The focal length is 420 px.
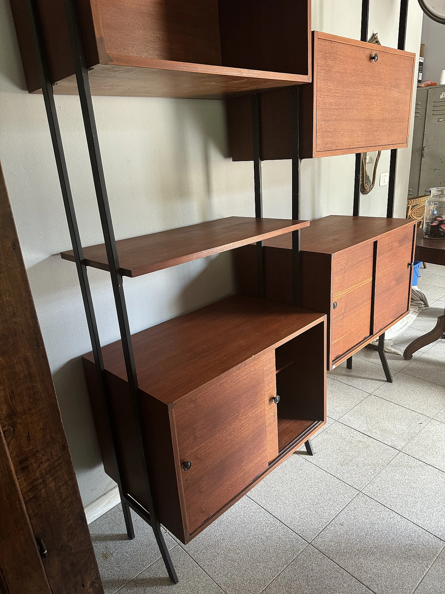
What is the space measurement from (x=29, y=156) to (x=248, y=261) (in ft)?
3.15

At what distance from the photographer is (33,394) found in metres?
0.98

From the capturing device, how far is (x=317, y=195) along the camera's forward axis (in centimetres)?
228

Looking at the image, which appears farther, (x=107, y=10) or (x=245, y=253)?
(x=245, y=253)

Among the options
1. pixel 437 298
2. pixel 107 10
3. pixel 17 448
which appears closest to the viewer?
pixel 17 448

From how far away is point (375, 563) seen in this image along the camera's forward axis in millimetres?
1404

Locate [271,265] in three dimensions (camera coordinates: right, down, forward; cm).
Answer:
(21, -13, 179)

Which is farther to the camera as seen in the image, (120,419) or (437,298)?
(437,298)

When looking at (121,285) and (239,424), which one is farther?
(239,424)

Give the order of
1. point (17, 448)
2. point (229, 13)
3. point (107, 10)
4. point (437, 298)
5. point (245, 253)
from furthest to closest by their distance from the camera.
1. point (437, 298)
2. point (245, 253)
3. point (229, 13)
4. point (107, 10)
5. point (17, 448)

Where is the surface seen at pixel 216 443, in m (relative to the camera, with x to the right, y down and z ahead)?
(-0.02, 0.45, 1.28)

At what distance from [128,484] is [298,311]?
2.97 ft

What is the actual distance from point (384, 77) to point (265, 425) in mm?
1519

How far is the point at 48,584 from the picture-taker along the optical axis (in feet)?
3.56

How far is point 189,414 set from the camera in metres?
1.18

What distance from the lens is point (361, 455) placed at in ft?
6.18

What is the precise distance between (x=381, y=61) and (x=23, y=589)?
7.14 feet

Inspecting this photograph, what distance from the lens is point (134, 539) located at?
156 centimetres

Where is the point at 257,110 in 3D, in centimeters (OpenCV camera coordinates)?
(14, -72, 161)

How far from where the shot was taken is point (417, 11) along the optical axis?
103 inches

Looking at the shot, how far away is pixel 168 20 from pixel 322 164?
1.15 m

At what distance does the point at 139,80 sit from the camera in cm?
114

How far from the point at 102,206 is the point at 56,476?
0.69 metres
